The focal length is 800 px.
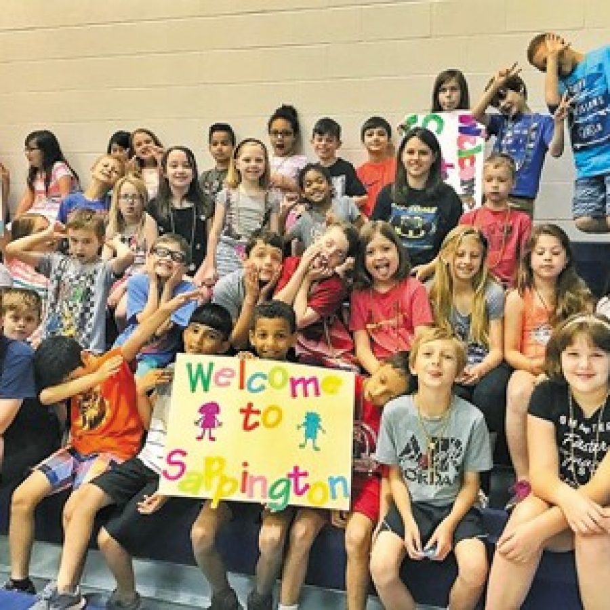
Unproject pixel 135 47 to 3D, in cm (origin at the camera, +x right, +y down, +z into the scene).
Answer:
(-118, -180, 555)

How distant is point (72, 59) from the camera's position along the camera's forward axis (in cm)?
573

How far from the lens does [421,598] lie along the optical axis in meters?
2.26

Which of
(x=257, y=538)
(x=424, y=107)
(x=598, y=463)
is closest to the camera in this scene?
(x=598, y=463)

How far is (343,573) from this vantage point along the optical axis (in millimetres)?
2346

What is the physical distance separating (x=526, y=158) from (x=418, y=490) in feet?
7.46

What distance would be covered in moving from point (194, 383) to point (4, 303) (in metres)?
0.82

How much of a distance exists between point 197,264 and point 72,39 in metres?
2.69

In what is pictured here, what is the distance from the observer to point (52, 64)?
579 cm

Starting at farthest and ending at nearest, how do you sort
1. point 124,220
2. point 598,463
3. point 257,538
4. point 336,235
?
point 124,220 → point 336,235 → point 257,538 → point 598,463

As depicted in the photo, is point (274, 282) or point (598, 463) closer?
point (598, 463)

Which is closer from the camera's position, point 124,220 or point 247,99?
point 124,220

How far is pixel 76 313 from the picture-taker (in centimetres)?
323

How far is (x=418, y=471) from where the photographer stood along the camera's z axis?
2.22m

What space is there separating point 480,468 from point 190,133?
3.87 metres

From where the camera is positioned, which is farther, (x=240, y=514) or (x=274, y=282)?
(x=274, y=282)

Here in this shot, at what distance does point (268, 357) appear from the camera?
2553 mm

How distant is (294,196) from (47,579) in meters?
2.24

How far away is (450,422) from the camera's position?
2.22 meters

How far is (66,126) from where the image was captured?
5.80m

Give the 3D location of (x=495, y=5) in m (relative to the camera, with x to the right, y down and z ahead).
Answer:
(1.09, -1.71, 4.54)

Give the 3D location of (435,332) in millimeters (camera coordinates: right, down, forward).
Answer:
(373, 79, 2275)

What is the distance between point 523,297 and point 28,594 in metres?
1.86
